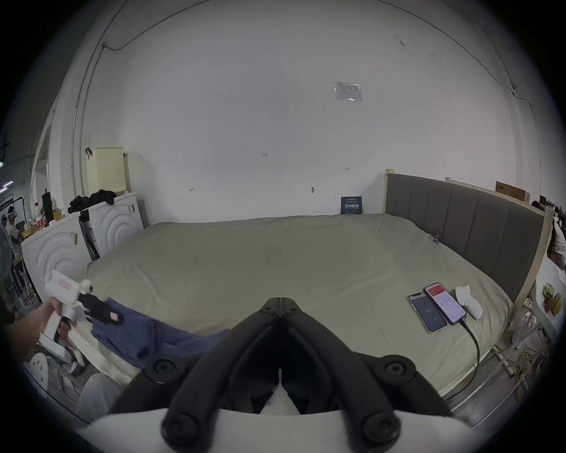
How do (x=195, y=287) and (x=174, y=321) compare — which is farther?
(x=195, y=287)

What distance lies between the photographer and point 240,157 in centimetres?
115.2

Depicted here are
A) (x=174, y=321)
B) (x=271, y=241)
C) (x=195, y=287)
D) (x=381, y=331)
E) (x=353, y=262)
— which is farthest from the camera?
(x=271, y=241)

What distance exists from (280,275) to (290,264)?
2.82 inches

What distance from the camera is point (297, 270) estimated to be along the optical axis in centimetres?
56.7

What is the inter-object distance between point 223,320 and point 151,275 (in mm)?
416

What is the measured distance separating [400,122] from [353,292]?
4.648 ft

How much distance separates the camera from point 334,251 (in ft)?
2.177

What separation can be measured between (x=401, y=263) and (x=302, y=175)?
2.939ft

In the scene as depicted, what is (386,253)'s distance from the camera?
58.9cm

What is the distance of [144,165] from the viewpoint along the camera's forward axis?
1164 millimetres

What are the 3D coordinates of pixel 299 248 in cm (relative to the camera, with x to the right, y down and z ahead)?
(7.3, 9.2, 72.0)

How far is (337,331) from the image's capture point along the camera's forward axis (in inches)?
12.77

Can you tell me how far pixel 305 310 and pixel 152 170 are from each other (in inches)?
65.31

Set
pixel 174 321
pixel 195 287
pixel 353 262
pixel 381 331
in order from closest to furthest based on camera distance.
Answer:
pixel 381 331, pixel 174 321, pixel 195 287, pixel 353 262

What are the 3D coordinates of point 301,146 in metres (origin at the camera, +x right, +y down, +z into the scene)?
(0.134, -0.581, 1.114)

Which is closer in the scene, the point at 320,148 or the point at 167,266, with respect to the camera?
the point at 167,266

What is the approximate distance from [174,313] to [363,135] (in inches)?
58.32

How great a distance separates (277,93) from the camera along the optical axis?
3.218 feet

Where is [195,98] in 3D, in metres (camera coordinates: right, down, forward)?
(-0.715, -1.044, 0.982)

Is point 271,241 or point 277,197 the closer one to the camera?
point 271,241

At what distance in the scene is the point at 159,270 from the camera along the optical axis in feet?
1.856

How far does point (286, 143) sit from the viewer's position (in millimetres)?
1112
